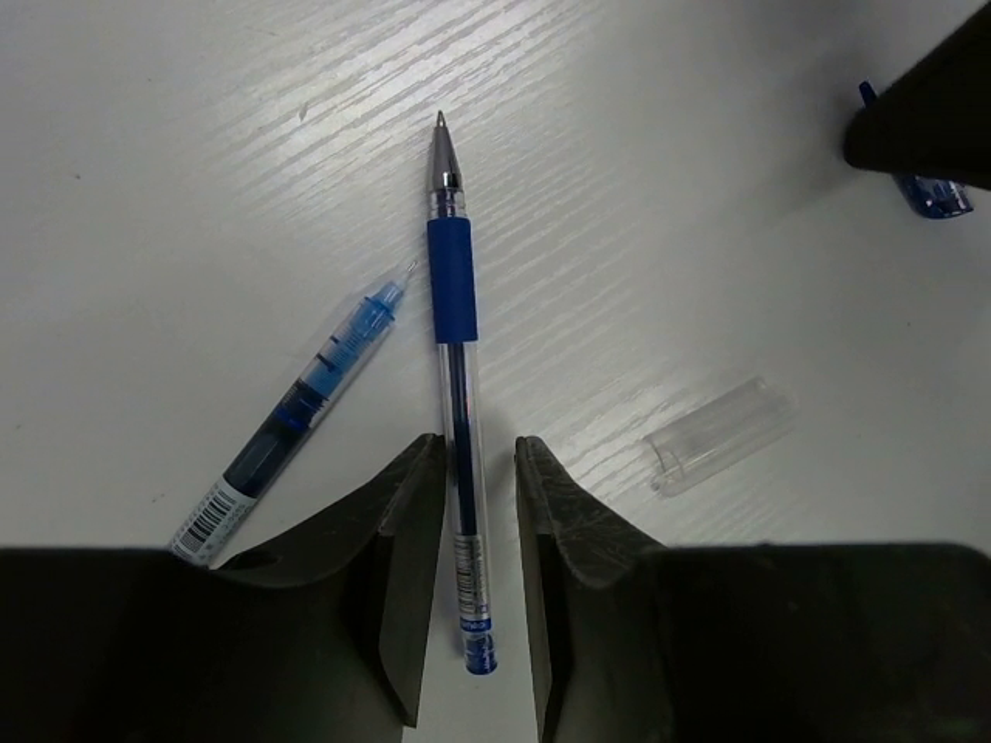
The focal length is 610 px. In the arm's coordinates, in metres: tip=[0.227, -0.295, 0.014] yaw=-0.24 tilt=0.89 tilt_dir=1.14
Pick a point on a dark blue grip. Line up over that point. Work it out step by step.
Dark blue grip: pixel (449, 236)
Going straight down, the gripper lands at: (475, 446)
Offset right in the picture ~ -0.007 m
Offset up in the picture ~ 0.050 m
Picture right, in the arm's axes = (cos(yaw), sin(yaw)) = (cos(-0.24), sin(-0.24)) = (0.971, -0.238)
Picture up, in the arm's axes = (-sin(yaw), cos(yaw)) = (0.238, 0.971)
Move = offset right * picture right + offset up * picture up = -0.007 * (0.971, -0.238) + 0.050 * (0.238, 0.971) = (0.005, 0.050) m
New position = tip + move = (0.227, -0.295) + (0.005, 0.050) = (0.232, -0.245) m
Length of the move = sqrt(0.005**2 + 0.050**2) = 0.050 m
Lined up before moving (within 0.02 m)? 0.050 >= 0.02, so no
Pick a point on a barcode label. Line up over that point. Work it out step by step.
Barcode label: pixel (225, 506)
Going straight down, the gripper lands at: (475, 446)
Offset right in the picture ~ -0.058 m
Offset up in the picture ~ -0.011 m
Picture right, in the arm's axes = (cos(yaw), sin(yaw)) = (cos(-0.24), sin(-0.24)) = (0.971, -0.238)
Picture up, in the arm's axes = (-sin(yaw), cos(yaw)) = (0.238, 0.971)
Move = offset right * picture right + offset up * picture up = -0.058 * (0.971, -0.238) + (-0.011) * (0.238, 0.971) = (-0.059, 0.003) m
New position = tip + move = (0.227, -0.295) + (-0.059, 0.003) = (0.168, -0.292) m
Length of the move = sqrt((-0.059)**2 + 0.003**2) = 0.059 m
Lined up before moving (within 0.02 m)? 0.059 >= 0.02, so no
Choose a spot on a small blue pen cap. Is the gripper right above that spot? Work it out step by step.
Small blue pen cap: pixel (934, 197)
Going straight down, the gripper lands at: (475, 446)
Offset right in the picture ~ 0.135 m
Offset up in the picture ~ 0.069 m
Picture right, in the arm's axes = (cos(yaw), sin(yaw)) = (cos(-0.24), sin(-0.24)) = (0.971, -0.238)
Picture up, in the arm's axes = (-sin(yaw), cos(yaw)) = (0.238, 0.971)
Move = offset right * picture right + offset up * picture up = 0.135 * (0.971, -0.238) + 0.069 * (0.238, 0.971) = (0.148, 0.035) m
New position = tip + move = (0.227, -0.295) + (0.148, 0.035) = (0.375, -0.260) m
Length of the move = sqrt(0.148**2 + 0.035**2) = 0.152 m
Lined up (within 0.02 m)? 0.152 >= 0.02, so no
